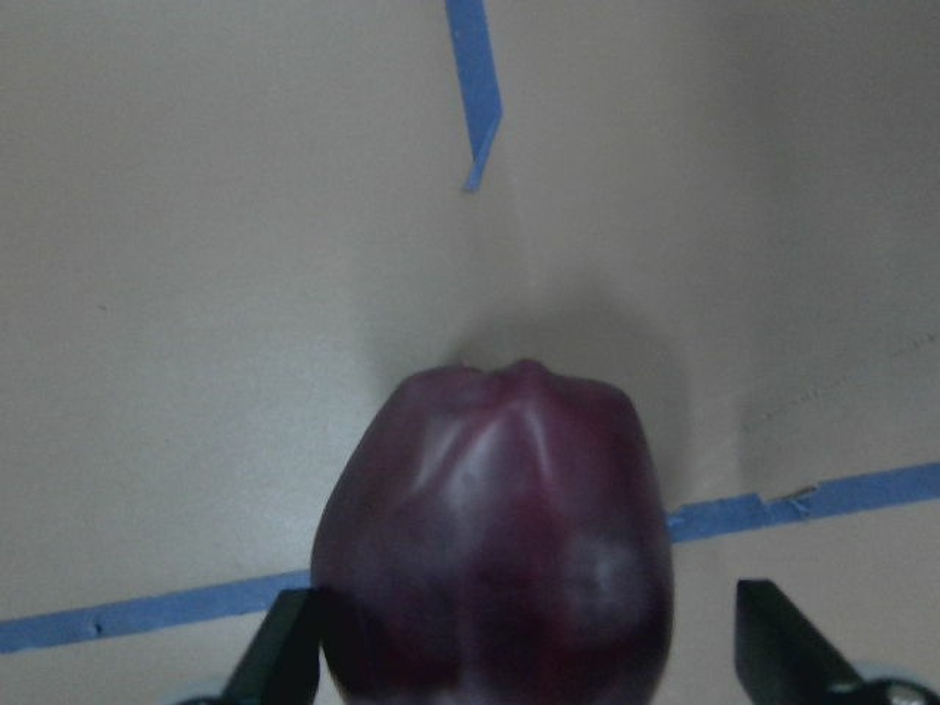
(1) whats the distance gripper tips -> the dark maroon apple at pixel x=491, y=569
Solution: ~3.1 centimeters
